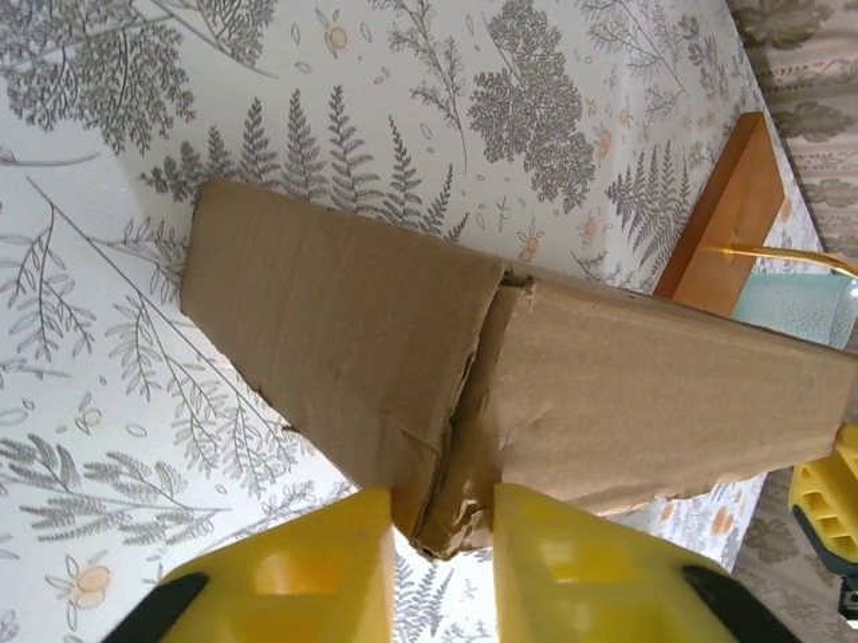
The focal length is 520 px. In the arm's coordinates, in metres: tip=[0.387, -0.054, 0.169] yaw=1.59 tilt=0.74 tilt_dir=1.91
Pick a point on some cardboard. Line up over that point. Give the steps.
Cardboard: pixel (445, 369)
Spot straight below the gripper: (443, 513)
Error right in the picture ≈ 0.003 m
Error up in the picture ≈ 0.026 m
Picture right, in the arm's axes = (cos(yaw), sin(yaw)) = (cos(1.59), sin(1.59)) = (-0.019, 1.000)
Picture up, in the arm's axes = (-sin(yaw), cos(yaw)) = (-1.000, -0.019)
Move = error right × picture right + error up × picture up = 0.003 × (-0.019, 1.000) + 0.026 × (-1.000, -0.019) = (-0.026, 0.003) m
Target = tip + move = (0.387, -0.054) + (-0.026, 0.003) = (0.361, -0.051) m
Distance to move = √((-0.026)² + 0.003²) = 0.026 m
Lined up before the move (within 0.02 m)? 0.026 ≥ 0.02, so no
